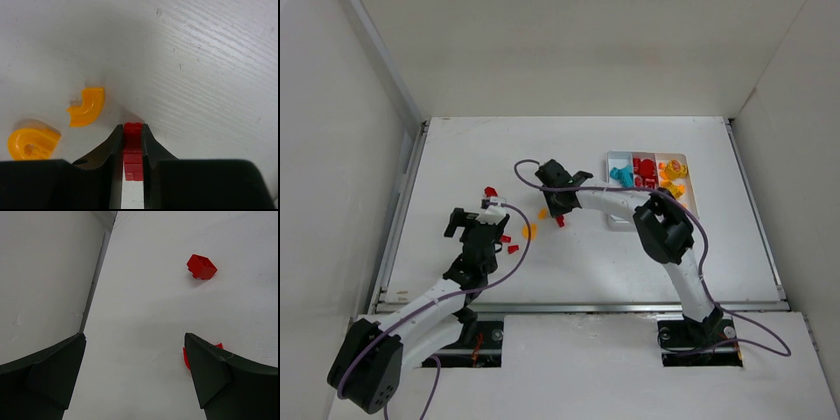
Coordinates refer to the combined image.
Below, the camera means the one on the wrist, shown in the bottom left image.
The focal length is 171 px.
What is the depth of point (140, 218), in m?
0.434
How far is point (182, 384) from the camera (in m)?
0.227
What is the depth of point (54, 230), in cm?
44.5
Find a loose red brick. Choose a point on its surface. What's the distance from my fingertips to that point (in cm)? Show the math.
Where the fingertips would meet: pixel (133, 336), depth ≈ 14.9 cm
Loose red brick: pixel (202, 266), depth ≈ 23.7 cm
Ahead = object depth − fingertip depth = 23.7 − 14.9 = 8.8 cm
Right of the fingertips ≈ 9.3 cm
Down from the fingertips ≈ -8.8 cm
Total distance = √(ahead² + right² + down²) = √(8.8² + 9.3² + (-8.8)²) = 15.5 cm
